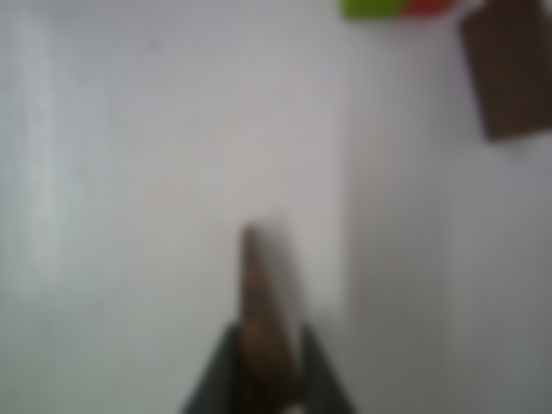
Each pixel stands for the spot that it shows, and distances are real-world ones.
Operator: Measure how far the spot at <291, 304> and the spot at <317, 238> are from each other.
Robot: 3.3 centimeters.
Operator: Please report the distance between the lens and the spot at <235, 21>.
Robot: 10.0 centimeters.
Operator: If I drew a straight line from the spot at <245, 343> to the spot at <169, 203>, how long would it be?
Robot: 6.0 centimeters.
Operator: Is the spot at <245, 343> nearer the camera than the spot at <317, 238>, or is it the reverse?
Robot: The spot at <245, 343>.
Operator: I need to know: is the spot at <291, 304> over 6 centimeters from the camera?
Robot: Yes.
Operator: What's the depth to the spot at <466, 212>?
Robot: 14.1 centimeters.
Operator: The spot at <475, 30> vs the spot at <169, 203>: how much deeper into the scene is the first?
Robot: 2.9 centimeters.
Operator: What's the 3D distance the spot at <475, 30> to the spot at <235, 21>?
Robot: 12.5 centimeters.
